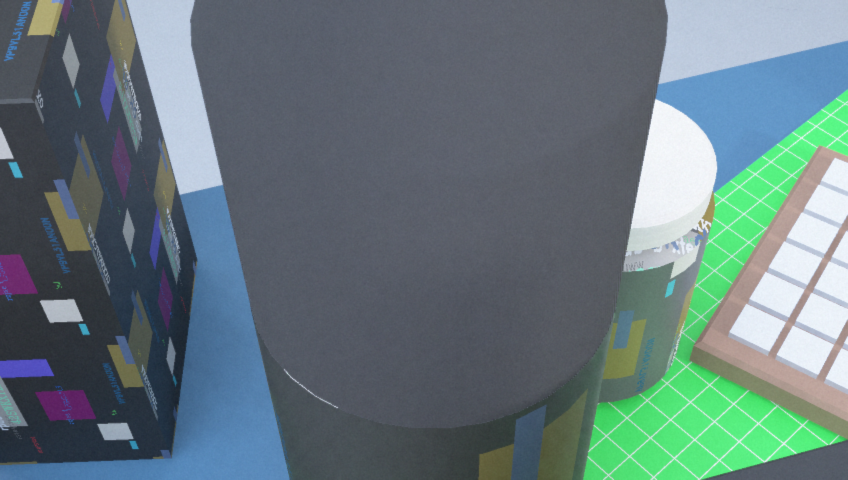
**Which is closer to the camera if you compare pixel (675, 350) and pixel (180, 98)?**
Pixel (675, 350)

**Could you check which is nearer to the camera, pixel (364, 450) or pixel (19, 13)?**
Pixel (364, 450)

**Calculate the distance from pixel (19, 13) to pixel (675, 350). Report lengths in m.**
0.257 m

